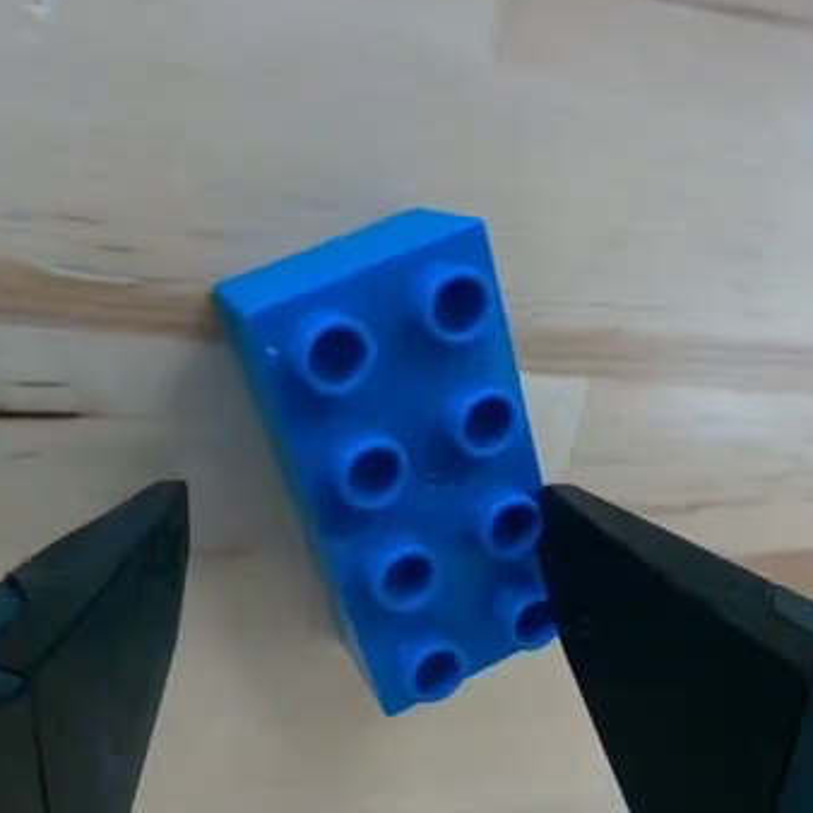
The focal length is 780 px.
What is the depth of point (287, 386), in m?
0.095
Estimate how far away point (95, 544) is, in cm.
8.3
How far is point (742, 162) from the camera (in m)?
0.126
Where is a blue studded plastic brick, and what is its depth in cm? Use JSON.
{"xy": [366, 323], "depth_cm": 9.5}
